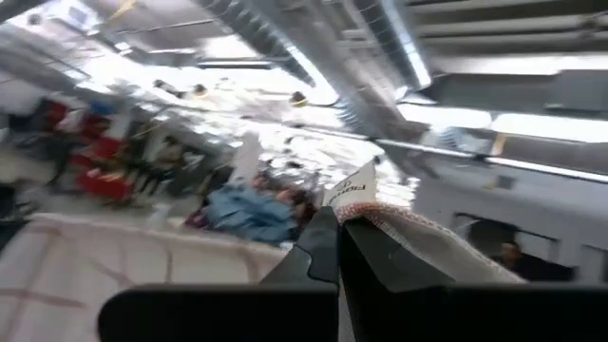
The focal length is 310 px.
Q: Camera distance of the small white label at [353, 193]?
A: Roughly 0.11 meters from the viewpoint.
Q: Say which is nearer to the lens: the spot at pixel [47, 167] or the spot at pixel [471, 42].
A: The nearer one is the spot at pixel [471, 42].
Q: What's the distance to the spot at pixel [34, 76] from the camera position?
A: That's 4.30 meters.
